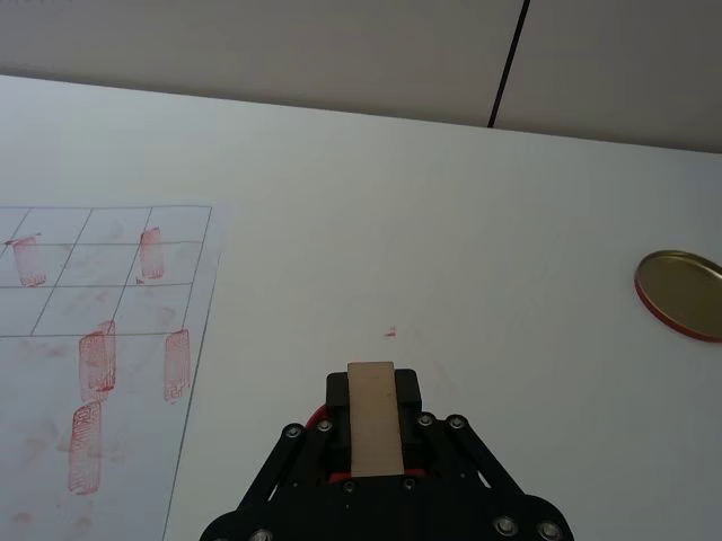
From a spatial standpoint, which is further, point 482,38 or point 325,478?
point 482,38

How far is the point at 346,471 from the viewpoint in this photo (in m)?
0.148

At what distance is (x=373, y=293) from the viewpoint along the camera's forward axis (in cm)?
26.4

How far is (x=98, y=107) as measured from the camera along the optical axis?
356 millimetres

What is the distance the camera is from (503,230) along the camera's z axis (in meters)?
0.296

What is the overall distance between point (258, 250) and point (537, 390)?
180mm

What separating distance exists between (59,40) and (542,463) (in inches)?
18.06

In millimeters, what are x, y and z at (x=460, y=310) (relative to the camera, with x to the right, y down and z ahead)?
(59, 23, 260)

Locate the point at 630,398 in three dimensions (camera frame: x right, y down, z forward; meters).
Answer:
(0.142, 0.067, 0.232)

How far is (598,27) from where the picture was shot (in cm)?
29.8

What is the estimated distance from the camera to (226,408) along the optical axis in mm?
221

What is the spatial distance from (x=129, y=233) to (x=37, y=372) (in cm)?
9.6

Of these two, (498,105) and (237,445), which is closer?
(237,445)

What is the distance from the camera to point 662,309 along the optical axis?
0.261 metres

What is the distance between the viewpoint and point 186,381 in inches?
8.94

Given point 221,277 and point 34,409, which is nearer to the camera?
point 34,409

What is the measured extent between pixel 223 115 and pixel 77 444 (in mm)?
257

